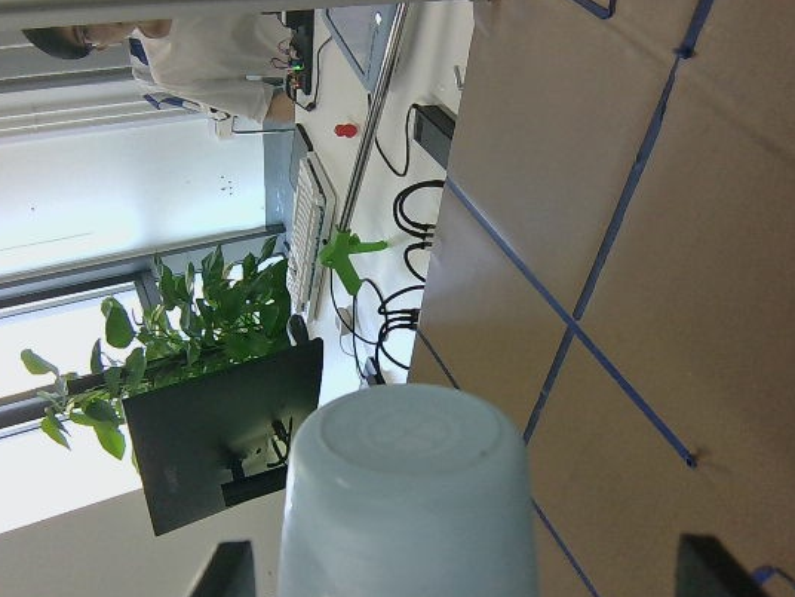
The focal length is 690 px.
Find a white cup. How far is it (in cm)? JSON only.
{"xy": [408, 545], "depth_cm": 13.9}
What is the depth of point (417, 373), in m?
0.96
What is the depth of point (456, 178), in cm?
74.0
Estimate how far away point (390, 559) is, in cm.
14.0
